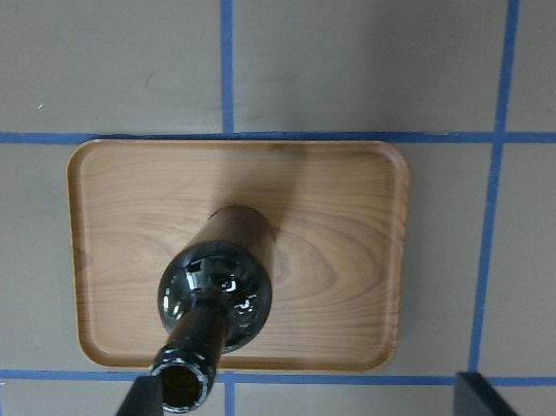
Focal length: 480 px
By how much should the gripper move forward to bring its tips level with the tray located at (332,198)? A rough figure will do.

Approximately 29 centimetres.

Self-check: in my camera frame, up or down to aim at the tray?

Up, toward the tray.

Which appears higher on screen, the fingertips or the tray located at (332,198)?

In the 2D image, the tray located at (332,198) appears higher than the fingertips.

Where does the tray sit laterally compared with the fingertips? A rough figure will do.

That's 5 centimetres to the right.

